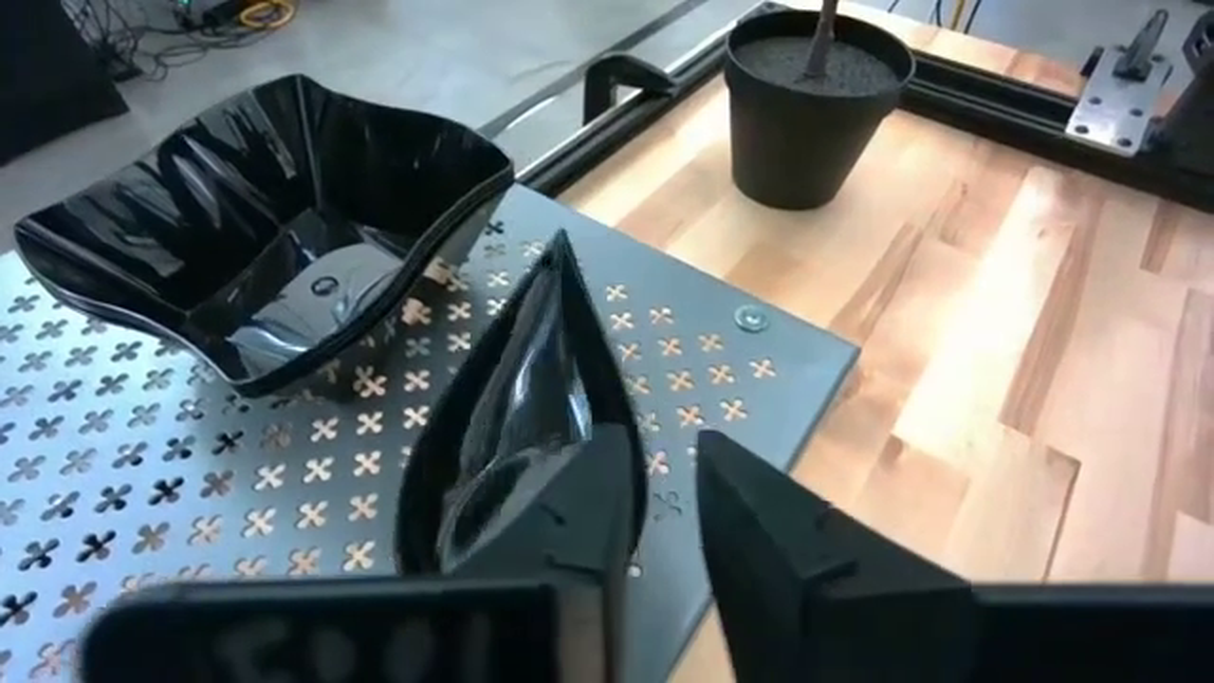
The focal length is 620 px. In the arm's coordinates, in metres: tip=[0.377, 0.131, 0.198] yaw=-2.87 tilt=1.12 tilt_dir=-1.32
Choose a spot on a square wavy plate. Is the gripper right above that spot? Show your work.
Square wavy plate: at (287, 211)
Where the gripper would land: (653, 542)
Gap right in the picture ≈ -0.107 m
Gap up in the picture ≈ 0.095 m
Picture right, in the arm's axes = (cos(yaw), sin(yaw)) = (cos(-2.87), sin(-2.87)) = (-0.963, -0.268)
Picture up, in the arm's axes = (-sin(yaw), cos(yaw)) = (0.268, -0.963)
Move = gap right × picture right + gap up × picture up = -0.107 × (-0.963, -0.268) + 0.095 × (0.268, -0.963) = (0.129, -0.063) m
Goal = tip + move = (0.377, 0.131) + (0.129, -0.063) = (0.506, 0.068) m
Distance to move = √(0.129² + (-0.063)²) = 0.144 m
Lined up (within 0.02 m)? 0.144 ≥ 0.02, so no
